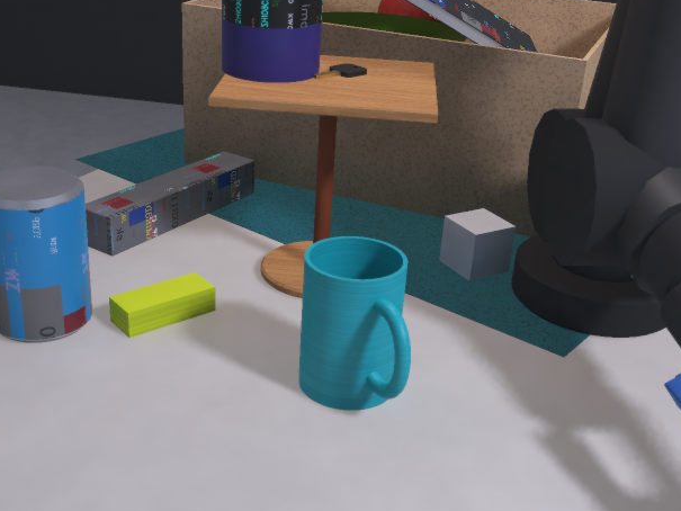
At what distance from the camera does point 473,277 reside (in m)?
0.789

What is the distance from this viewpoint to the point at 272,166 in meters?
0.960

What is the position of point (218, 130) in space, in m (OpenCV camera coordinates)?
(-0.127, -0.131, 0.968)

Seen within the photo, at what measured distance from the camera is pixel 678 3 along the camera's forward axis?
1.867 ft

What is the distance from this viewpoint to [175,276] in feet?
2.508

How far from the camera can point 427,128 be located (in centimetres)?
87.8

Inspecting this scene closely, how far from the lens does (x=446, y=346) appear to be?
69.0 cm

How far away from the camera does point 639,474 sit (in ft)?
1.863

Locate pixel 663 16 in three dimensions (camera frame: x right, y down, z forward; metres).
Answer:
(0.198, -0.146, 0.576)

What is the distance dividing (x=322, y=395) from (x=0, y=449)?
0.202m

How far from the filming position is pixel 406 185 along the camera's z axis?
2.982 feet

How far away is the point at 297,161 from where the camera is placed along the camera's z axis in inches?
37.25

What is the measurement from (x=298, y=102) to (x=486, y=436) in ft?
0.851

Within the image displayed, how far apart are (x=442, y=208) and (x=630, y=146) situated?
311mm

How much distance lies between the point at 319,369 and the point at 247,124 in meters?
0.416

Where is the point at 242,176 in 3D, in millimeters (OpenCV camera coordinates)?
(-96, -78, 911)

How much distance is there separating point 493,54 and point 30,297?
1.472 ft
